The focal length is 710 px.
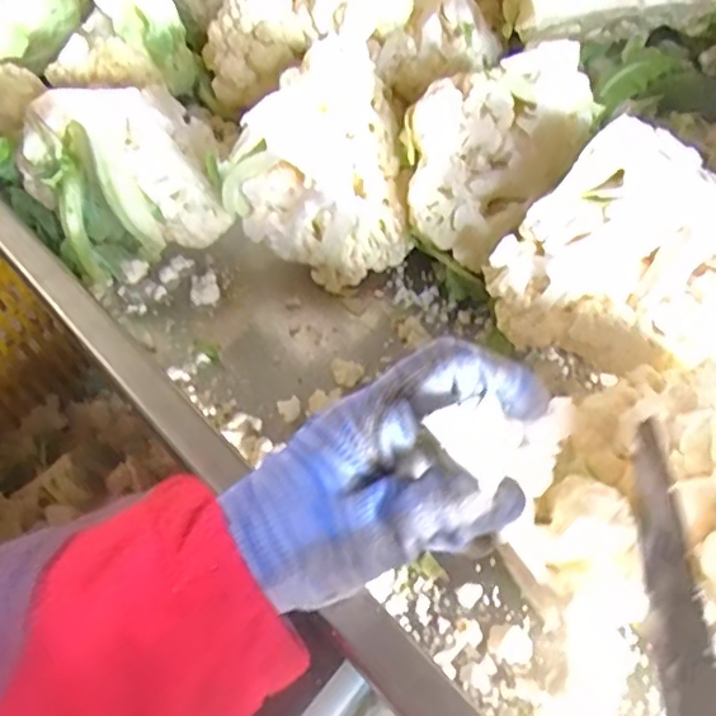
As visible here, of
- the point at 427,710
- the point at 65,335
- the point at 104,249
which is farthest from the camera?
the point at 65,335

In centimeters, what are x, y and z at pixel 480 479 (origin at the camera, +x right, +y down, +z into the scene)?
(4.0, 4.0, 23.2)

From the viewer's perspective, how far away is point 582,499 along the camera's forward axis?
278 mm

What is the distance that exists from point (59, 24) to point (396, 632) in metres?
0.459

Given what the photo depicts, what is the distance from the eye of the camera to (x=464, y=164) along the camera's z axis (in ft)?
1.291

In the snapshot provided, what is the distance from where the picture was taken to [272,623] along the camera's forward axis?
9.35 inches

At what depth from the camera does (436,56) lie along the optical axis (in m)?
0.485

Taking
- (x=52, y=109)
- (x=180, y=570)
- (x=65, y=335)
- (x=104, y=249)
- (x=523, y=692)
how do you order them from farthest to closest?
(x=65, y=335) > (x=104, y=249) > (x=52, y=109) > (x=523, y=692) > (x=180, y=570)

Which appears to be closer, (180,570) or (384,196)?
(180,570)

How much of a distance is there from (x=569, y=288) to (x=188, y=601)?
23.8 cm

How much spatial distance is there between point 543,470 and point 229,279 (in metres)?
0.236

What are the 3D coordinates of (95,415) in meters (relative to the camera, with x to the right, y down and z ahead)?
(-0.281, 0.062, 0.763)

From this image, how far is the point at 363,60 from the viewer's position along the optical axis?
0.418 m

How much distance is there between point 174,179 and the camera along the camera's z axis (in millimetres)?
401

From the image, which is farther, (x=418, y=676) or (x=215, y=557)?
(x=418, y=676)

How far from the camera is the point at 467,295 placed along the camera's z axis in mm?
414

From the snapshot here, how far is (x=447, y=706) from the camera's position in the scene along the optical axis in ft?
0.844

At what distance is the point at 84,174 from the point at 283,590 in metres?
0.271

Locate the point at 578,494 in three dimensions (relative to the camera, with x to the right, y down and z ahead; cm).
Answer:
(8.7, 5.4, 28.1)

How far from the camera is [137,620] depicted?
215 millimetres

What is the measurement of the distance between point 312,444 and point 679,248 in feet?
0.691

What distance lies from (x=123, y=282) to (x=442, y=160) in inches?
7.95
